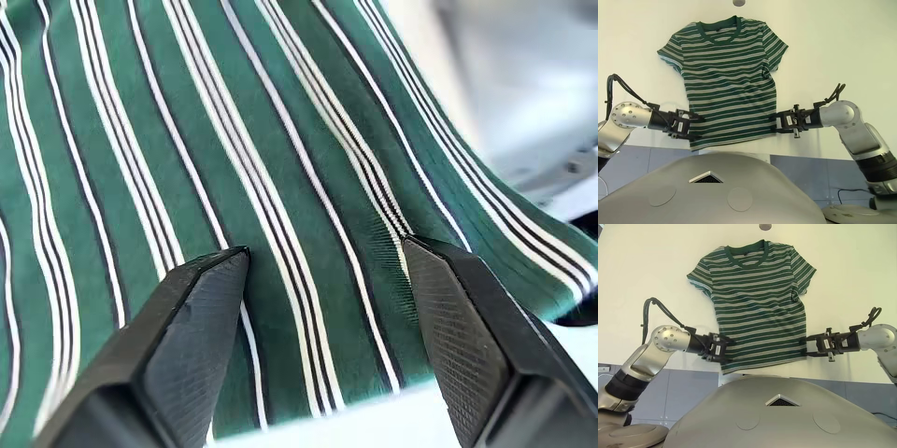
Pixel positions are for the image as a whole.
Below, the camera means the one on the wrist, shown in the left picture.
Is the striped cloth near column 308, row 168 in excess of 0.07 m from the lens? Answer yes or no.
yes
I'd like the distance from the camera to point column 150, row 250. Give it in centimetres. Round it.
about 11 cm
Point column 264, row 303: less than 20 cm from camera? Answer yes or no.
yes
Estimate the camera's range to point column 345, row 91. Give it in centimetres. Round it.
about 11 cm
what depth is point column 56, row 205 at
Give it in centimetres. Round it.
about 12 cm
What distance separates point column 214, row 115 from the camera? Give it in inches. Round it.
about 5 in
